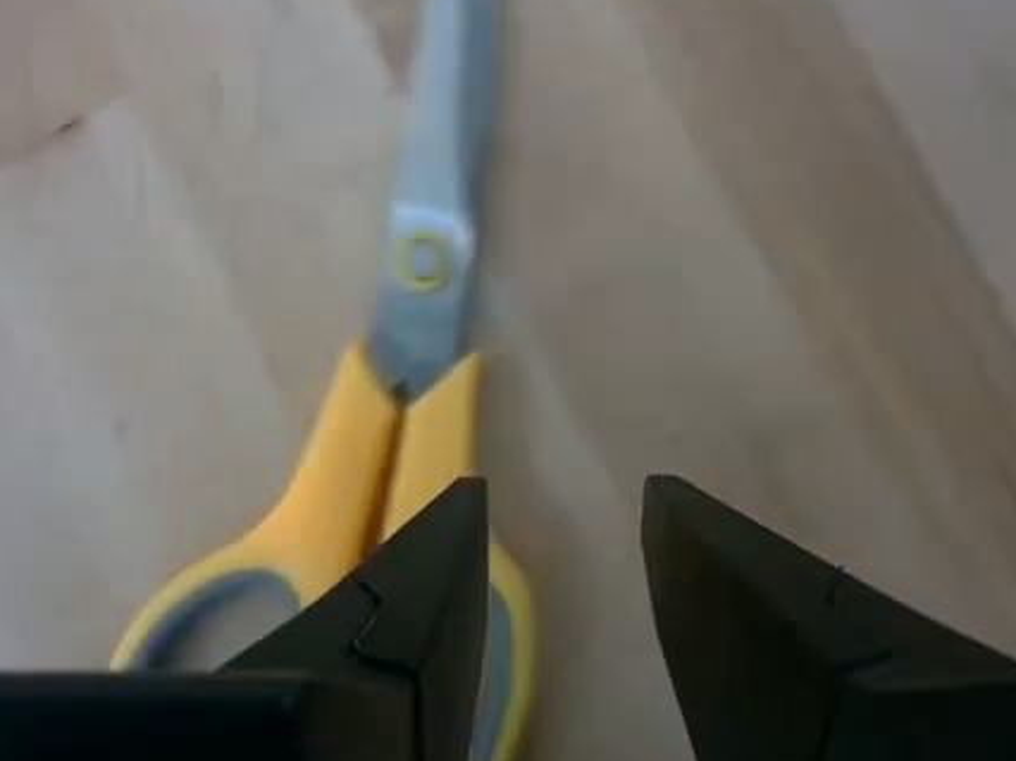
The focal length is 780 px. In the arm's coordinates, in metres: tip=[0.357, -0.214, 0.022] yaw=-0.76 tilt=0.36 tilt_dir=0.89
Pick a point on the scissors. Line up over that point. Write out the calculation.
Scissors: at (387, 454)
Where the gripper would land: (559, 475)
Gap right in the picture ≈ -0.031 m
Gap up in the picture ≈ 0.004 m
Picture right, in the arm's axes = (cos(yaw), sin(yaw)) = (cos(-0.76), sin(-0.76)) = (0.725, -0.689)
Picture up, in the arm's axes = (-sin(yaw), cos(yaw)) = (0.689, 0.725)
Move = gap right × picture right + gap up × picture up = -0.031 × (0.725, -0.689) + 0.004 × (0.689, 0.725) = (-0.020, 0.024) m
Target = tip + move = (0.357, -0.214) + (-0.020, 0.024) = (0.337, -0.190) m
Distance to move = √((-0.020)² + 0.024²) = 0.031 m
Lined up before moving (within 0.02 m)? 0.031 ≥ 0.02, so no
